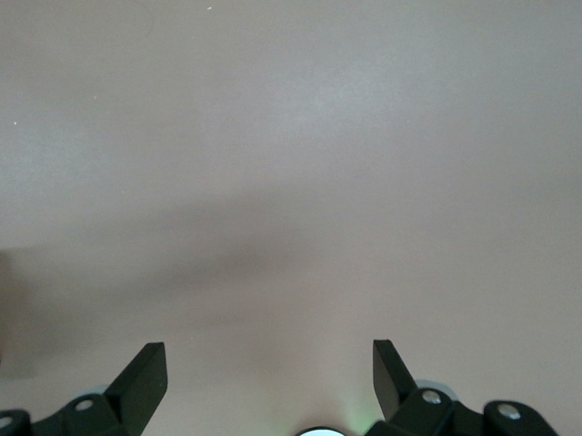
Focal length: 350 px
> At what distance from the camera does pixel [406, 96] appear? Answer in a sentence.
It's roughly 56.5 cm from the lens.
> Which of pixel [533, 37] and pixel [352, 403] is at the front, depth-wise? Answer in a sentence.
Pixel [533, 37] is in front.
> Camera distance of pixel [25, 286]? Tell me briefly.
About 63.5 cm.
> How far off is pixel [543, 201] from whoever took this picture? Tell me briefly.
Depth: 60.2 cm.
> In this picture, how far from the camera is pixel [146, 217]? Answer in a sentence.
The depth is 60.8 cm.
> What's the length of the vector from pixel [420, 133] to pixel [146, 217]? Answer in a sentence.
That's roughly 48.4 cm.
> Estimate how far from the lens pixel [420, 133] is. Tell me briefly.
About 57.7 cm from the camera.
